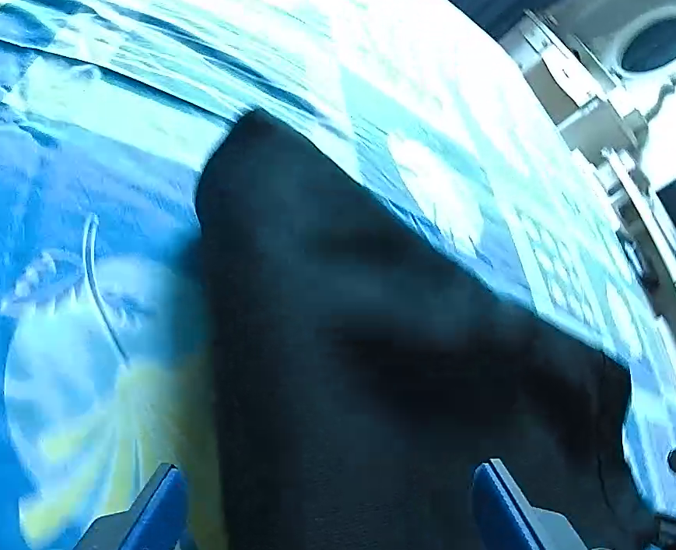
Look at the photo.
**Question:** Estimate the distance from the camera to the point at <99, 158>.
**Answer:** 198 millimetres

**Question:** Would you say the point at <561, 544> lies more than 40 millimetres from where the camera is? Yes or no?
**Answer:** yes

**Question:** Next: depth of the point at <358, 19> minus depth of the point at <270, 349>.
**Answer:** 438 millimetres

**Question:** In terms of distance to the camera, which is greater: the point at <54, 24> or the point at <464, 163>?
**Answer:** the point at <464, 163>

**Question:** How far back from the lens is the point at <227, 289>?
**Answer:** 164 millimetres

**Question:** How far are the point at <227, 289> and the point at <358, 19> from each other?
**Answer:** 558 millimetres

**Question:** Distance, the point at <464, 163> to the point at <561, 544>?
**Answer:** 479 millimetres

